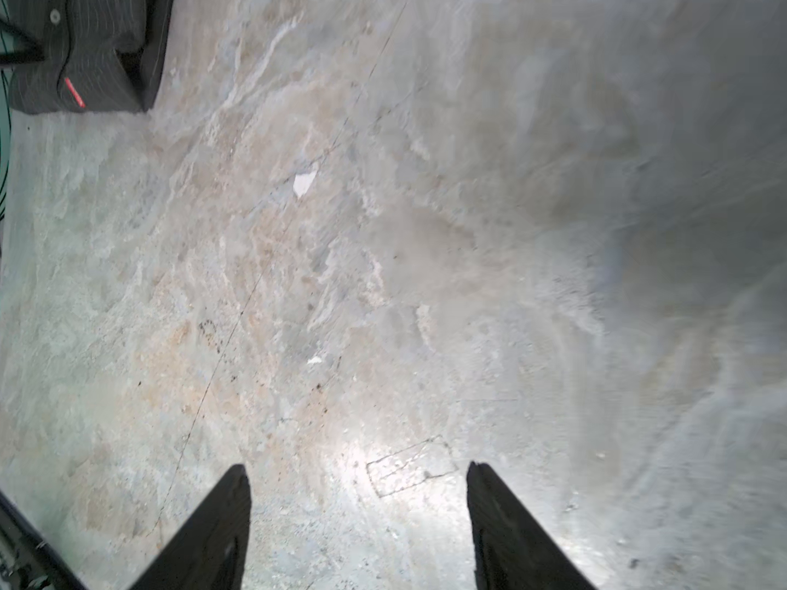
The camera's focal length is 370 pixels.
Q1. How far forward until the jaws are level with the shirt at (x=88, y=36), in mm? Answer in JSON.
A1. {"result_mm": 338}

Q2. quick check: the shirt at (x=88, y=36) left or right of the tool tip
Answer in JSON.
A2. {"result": "left"}

